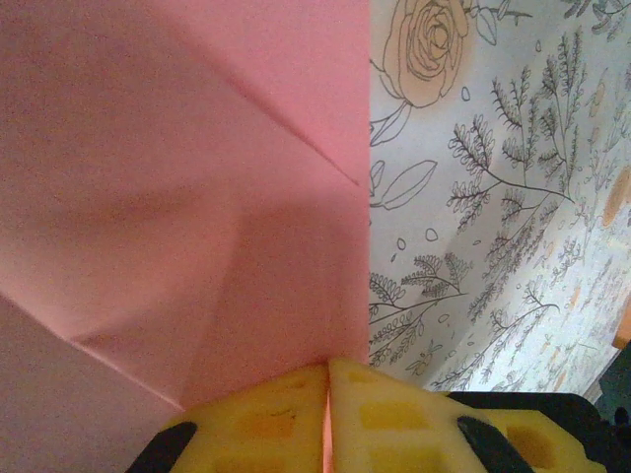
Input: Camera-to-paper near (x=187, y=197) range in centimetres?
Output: approximately 6cm
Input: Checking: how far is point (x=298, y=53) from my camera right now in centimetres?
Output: approximately 6cm
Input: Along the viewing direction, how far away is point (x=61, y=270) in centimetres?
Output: approximately 5cm
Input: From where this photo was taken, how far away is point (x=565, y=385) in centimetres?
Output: approximately 34cm
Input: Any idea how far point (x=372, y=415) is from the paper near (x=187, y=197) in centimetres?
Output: approximately 5cm
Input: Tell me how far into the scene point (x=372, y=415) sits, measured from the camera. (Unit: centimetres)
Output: approximately 7cm
